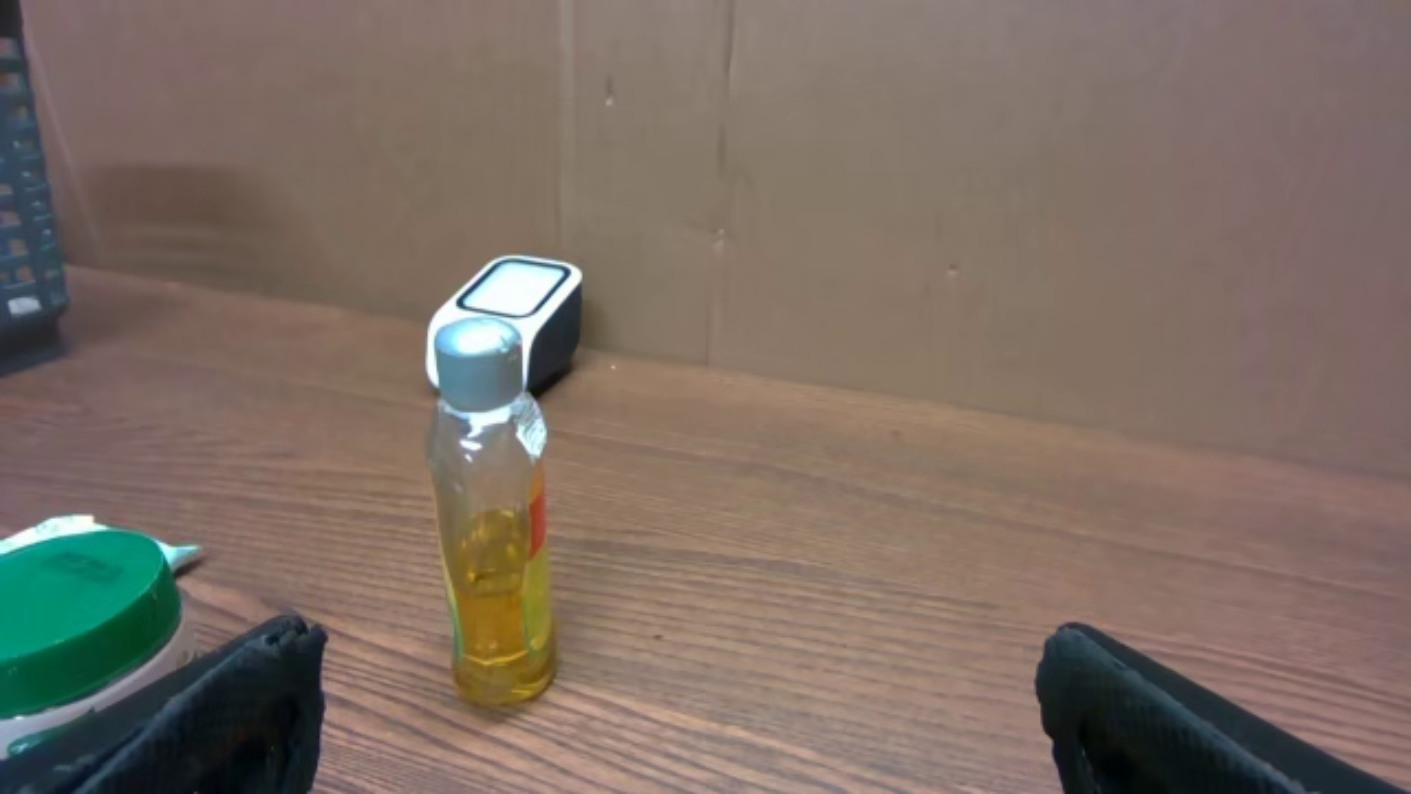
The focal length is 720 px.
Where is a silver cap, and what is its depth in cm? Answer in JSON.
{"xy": [477, 342], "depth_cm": 25.4}
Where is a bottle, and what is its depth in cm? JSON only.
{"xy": [488, 437], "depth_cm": 26.3}
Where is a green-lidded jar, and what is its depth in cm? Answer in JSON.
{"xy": [95, 627], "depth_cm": 22.7}
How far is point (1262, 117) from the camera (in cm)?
47.9
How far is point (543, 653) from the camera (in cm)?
31.1
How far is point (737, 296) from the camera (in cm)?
62.9
